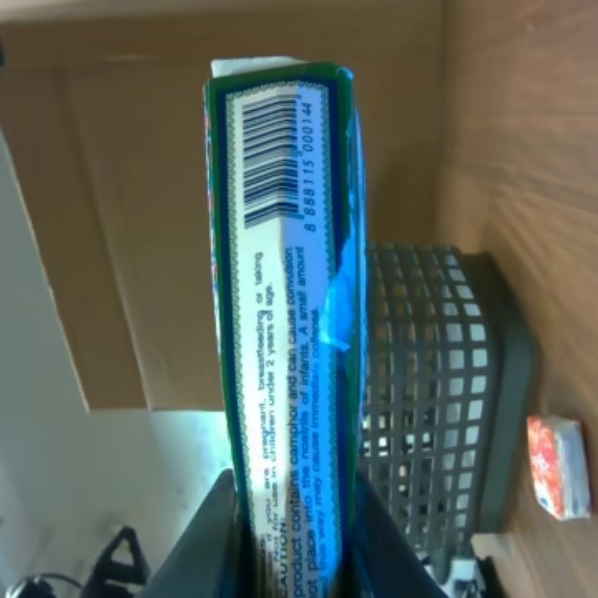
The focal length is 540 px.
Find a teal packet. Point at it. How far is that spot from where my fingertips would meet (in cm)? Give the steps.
Where the fingertips would meet: at (296, 494), depth ≈ 9.5 cm
Teal packet: at (286, 166), depth ≈ 6.7 cm
Forward = object depth - fingertip depth = 6.7 - 9.5 = -2.8 cm
Right of the fingertips ≈ -0.1 cm
Down from the fingertips ≈ -5.1 cm
Distance = √(forward² + right² + down²) = √((-2.8)² + (-0.1)² + (-5.1)²) = 5.8 cm
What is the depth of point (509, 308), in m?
0.55
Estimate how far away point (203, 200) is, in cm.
99.7
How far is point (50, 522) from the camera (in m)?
3.40
